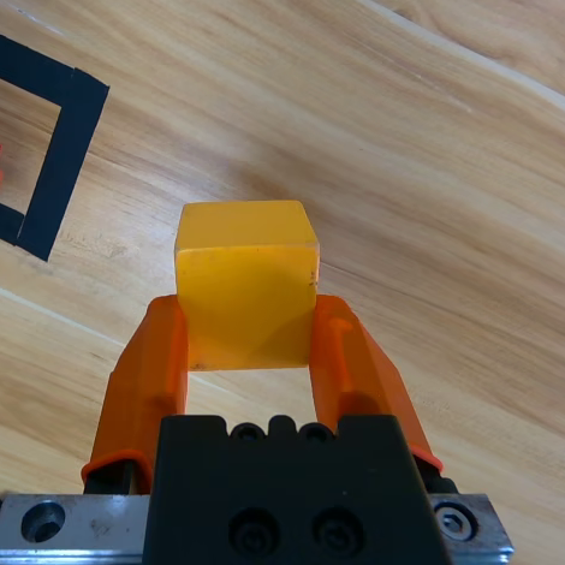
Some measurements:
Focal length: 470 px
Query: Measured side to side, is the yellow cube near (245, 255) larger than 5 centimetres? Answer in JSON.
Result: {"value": false}
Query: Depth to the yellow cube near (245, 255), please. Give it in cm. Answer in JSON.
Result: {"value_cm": 12.6}
